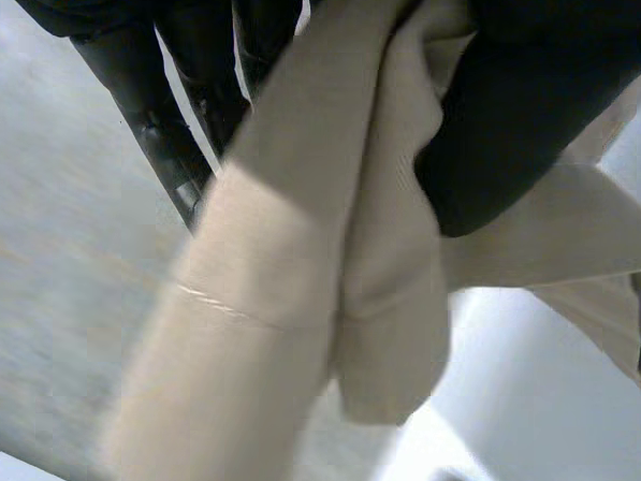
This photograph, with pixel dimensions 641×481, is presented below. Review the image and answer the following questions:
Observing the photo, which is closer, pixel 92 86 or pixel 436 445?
pixel 436 445

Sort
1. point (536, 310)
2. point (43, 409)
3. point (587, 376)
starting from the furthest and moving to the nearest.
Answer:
1. point (43, 409)
2. point (536, 310)
3. point (587, 376)

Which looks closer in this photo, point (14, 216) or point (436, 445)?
point (436, 445)

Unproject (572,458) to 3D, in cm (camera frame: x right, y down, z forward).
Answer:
(17.3, 15.0, 28.1)

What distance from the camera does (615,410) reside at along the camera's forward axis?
0.879ft

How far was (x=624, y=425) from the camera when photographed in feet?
0.844

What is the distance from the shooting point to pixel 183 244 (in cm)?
56.5

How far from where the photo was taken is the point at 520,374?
37.7 centimetres

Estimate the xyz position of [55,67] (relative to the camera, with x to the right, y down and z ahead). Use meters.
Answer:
(-0.349, -0.228, 0.558)

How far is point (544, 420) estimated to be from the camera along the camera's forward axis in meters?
0.322

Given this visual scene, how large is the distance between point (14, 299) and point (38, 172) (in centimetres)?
16.7

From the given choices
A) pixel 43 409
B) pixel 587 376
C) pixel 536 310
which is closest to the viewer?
pixel 587 376

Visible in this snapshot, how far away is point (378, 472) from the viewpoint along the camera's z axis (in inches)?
22.06

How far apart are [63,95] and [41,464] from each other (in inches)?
18.92

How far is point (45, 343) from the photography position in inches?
21.49

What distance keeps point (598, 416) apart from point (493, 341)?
0.168 meters

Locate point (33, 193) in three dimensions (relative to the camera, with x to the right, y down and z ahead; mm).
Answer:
(-372, -61, 550)

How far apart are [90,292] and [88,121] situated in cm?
22.5

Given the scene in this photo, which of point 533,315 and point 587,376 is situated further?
point 533,315

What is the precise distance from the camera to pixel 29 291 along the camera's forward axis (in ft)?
1.791

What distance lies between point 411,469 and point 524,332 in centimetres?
21.4

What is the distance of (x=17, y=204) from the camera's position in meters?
0.548

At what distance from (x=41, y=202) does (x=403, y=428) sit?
0.560 meters
